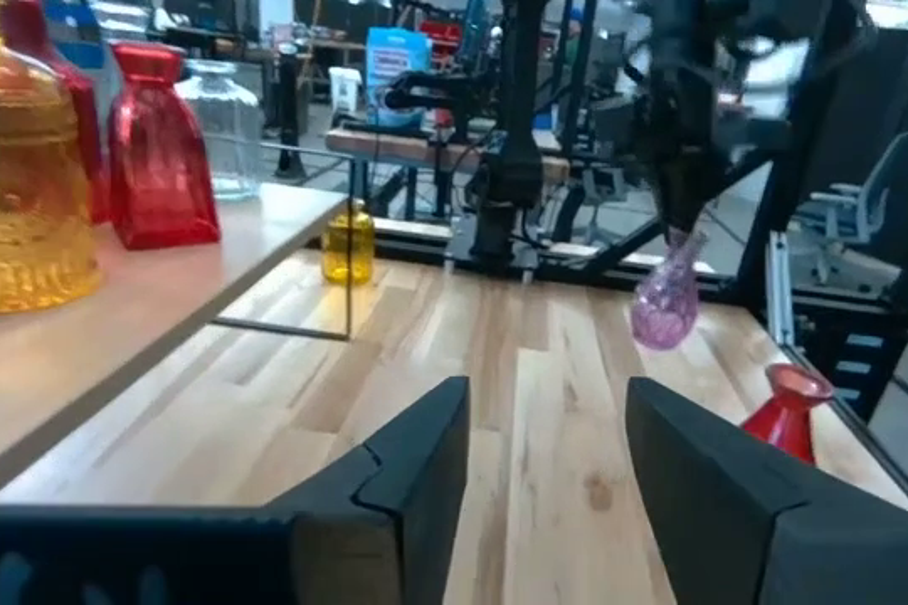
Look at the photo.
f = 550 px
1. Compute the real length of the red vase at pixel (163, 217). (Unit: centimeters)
11.0 cm, roughly.
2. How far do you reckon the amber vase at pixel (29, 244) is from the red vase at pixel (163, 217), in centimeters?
roughly 9.1 cm
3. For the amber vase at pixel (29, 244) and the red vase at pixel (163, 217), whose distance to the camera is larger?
The more distant is the red vase.
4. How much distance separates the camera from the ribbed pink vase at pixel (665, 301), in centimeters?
About 48.6 cm from the camera.
